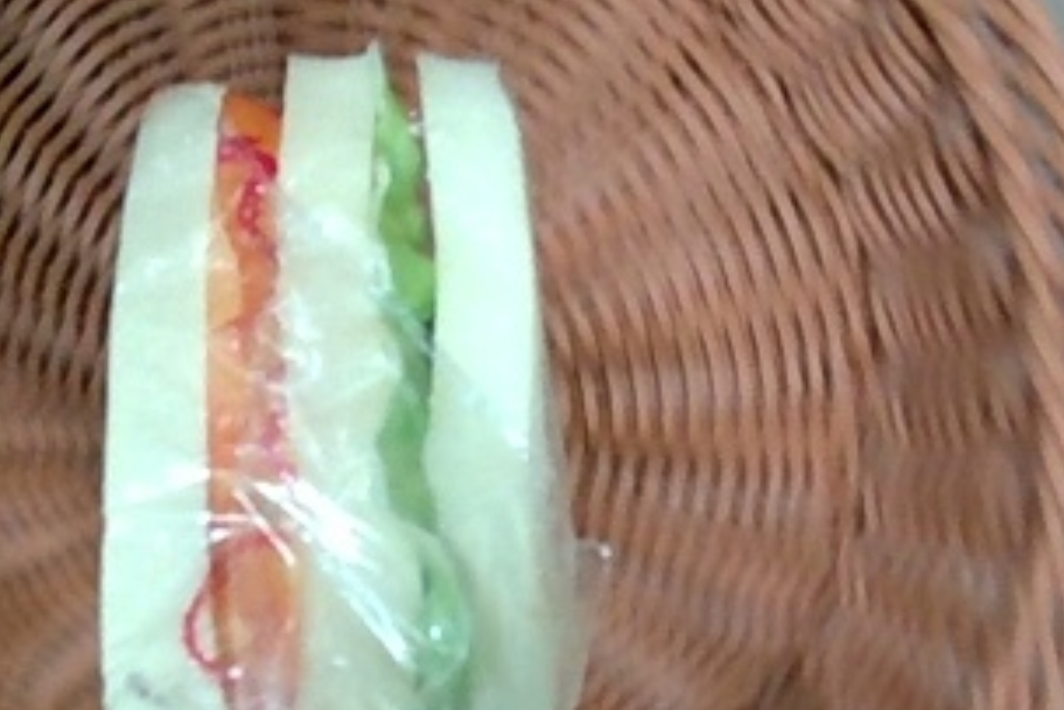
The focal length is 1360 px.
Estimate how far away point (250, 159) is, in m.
0.133
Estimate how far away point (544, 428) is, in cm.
13.4
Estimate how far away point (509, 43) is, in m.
0.265
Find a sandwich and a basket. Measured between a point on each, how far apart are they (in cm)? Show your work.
Sandwich: pixel (341, 655), depth ≈ 12.2 cm
Basket: pixel (824, 271), depth ≈ 26.8 cm
Difference across the image ≈ 9.1 cm
Depth difference = 26.8 - 12.2 = 14.6 cm
Distance = √(difference across the image² + depth difference²) = √(9.1² + 14.6²) = 17.2 cm
